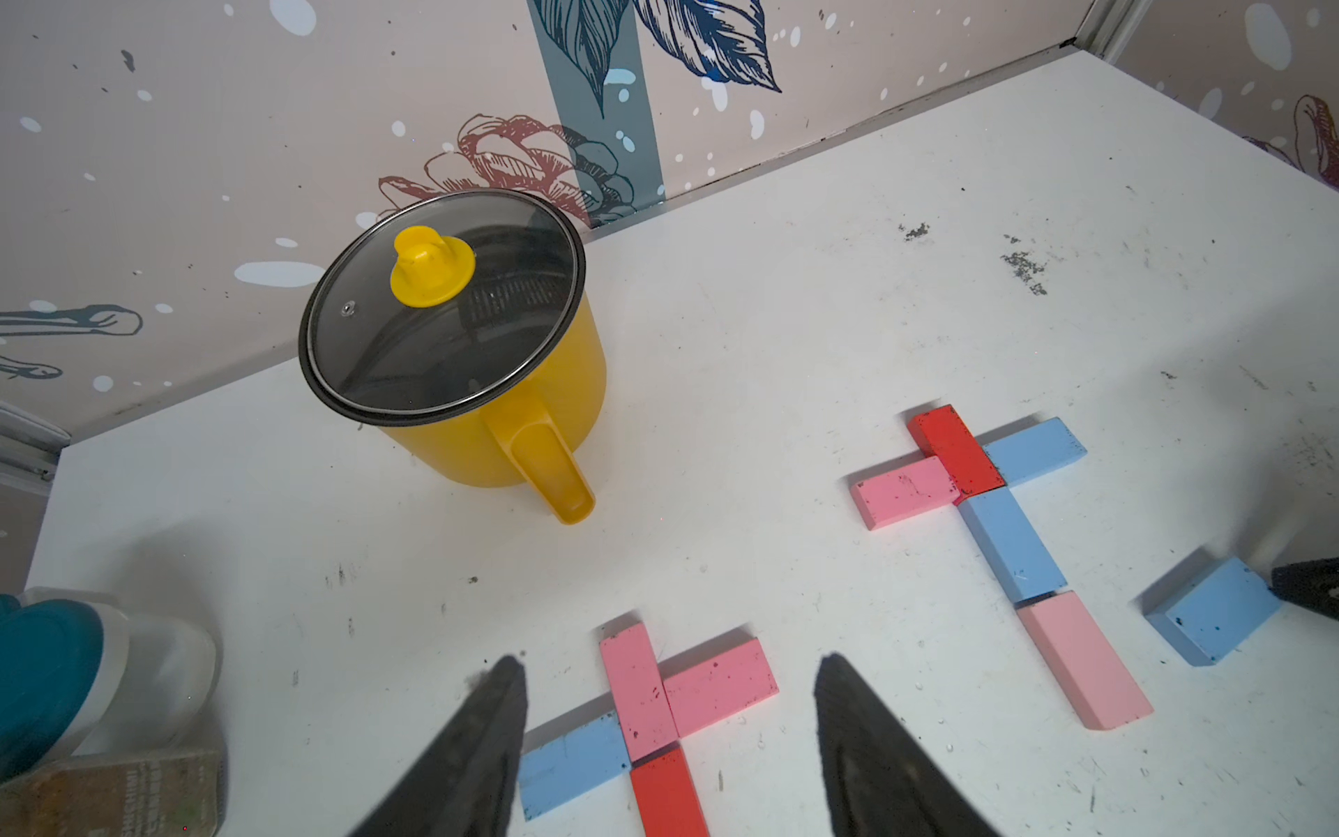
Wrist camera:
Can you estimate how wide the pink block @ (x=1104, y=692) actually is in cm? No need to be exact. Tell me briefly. Maybe 3 centimeters.
